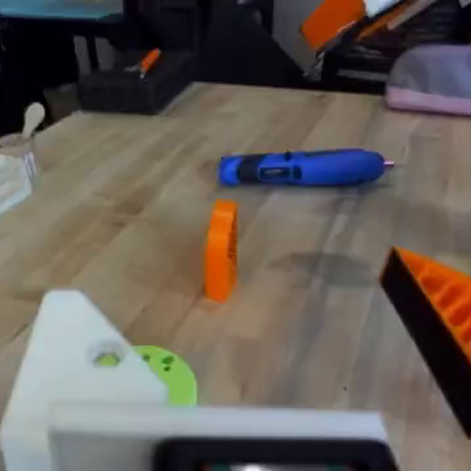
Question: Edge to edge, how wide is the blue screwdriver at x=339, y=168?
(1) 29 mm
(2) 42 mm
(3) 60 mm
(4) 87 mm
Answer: 2

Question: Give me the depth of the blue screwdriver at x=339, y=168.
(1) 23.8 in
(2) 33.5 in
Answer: 1

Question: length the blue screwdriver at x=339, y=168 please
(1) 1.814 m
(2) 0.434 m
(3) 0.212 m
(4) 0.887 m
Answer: 3

